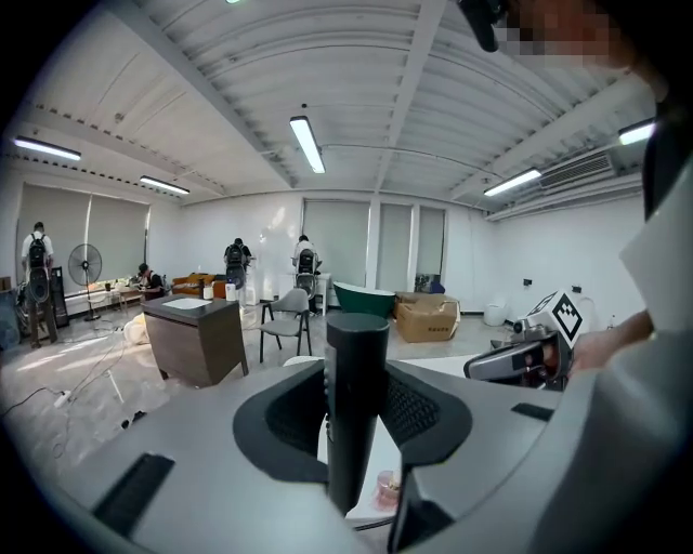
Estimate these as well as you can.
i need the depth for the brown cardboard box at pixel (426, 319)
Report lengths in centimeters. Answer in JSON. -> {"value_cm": 228.9}
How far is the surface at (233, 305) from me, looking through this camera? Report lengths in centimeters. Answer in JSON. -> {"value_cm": 120.1}
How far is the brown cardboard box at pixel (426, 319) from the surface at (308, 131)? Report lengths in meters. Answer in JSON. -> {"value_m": 2.937}
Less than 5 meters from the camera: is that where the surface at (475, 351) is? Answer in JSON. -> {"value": true}
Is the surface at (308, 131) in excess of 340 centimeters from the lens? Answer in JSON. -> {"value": false}
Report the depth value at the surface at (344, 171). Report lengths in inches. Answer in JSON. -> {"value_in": 117.5}
